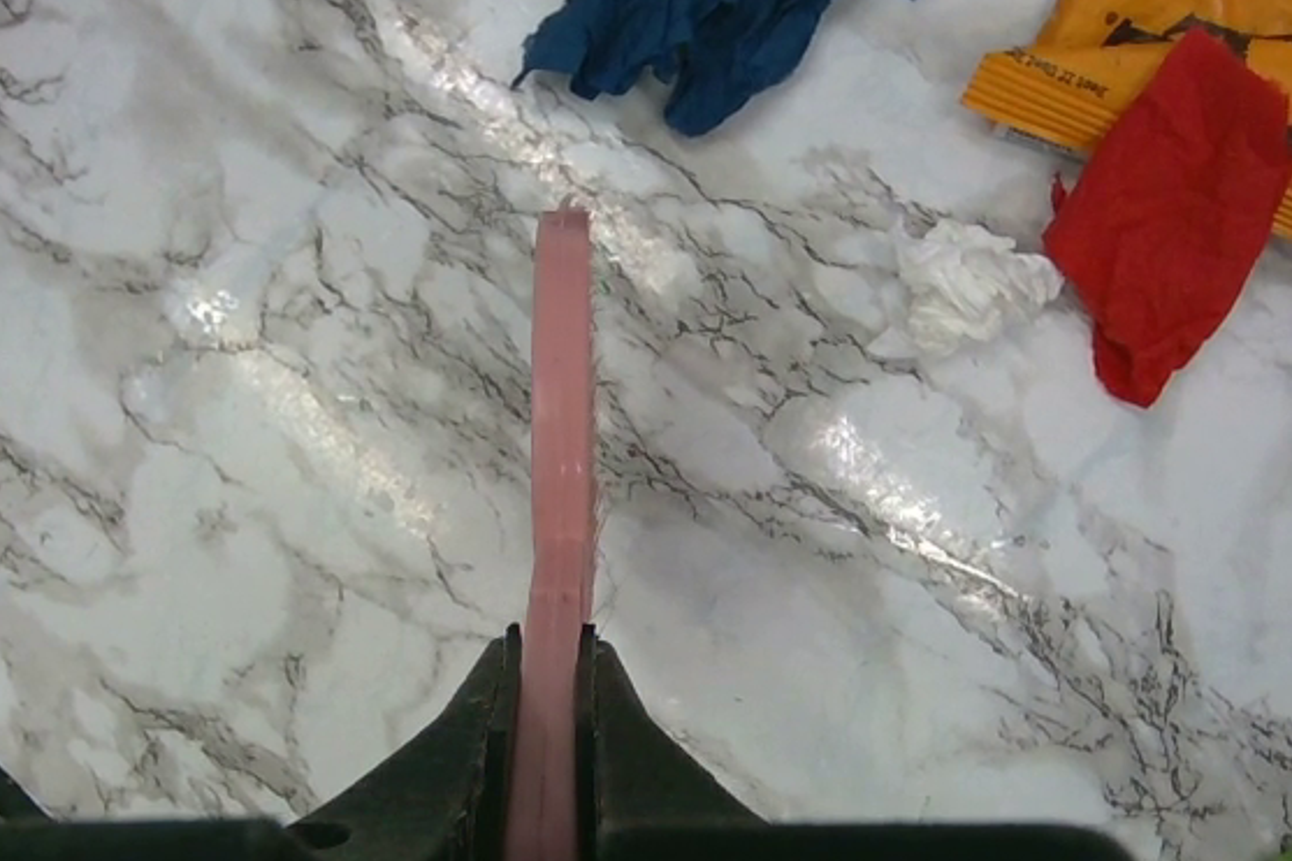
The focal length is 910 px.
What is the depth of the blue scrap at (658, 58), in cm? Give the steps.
Real size ≈ 8.3 cm
Edge pixels: (525, 58), (799, 58)
Size in pixels = 799 - 525 = 274 px
Depth = focal length * real size / size in pixels = 910 * 8.3 / 274 = 27.6 cm
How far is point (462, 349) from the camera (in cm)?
31.1
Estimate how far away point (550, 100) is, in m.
0.295
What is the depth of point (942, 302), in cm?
26.9
